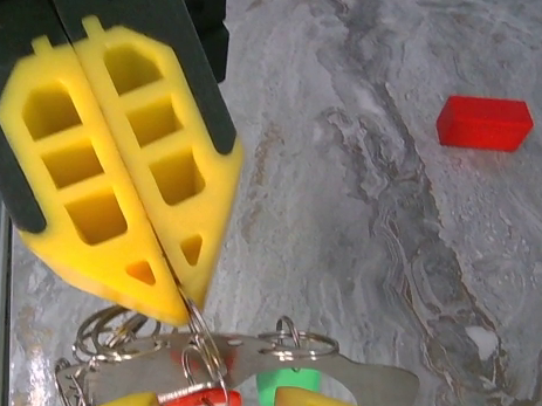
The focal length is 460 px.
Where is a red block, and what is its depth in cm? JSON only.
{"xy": [475, 122], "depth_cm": 35.2}
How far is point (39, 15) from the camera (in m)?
0.099
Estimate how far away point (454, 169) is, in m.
0.363
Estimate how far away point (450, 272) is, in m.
0.312
